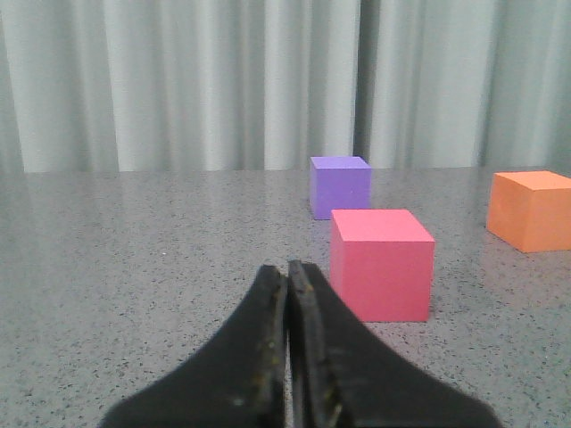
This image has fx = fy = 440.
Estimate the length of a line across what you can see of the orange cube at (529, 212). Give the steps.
Actual size ~ 8.2 cm
Edge pixels: (529, 171), (529, 251)
Size in the image = 251 - 171 = 80 px
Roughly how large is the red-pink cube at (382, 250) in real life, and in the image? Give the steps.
Actual size ~ 8.1 cm
Edge pixels: (382, 209), (382, 320)
Size in the image = 320 - 209 = 111 px
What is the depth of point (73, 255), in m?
0.40
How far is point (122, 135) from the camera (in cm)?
68.3
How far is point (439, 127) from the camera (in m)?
0.73
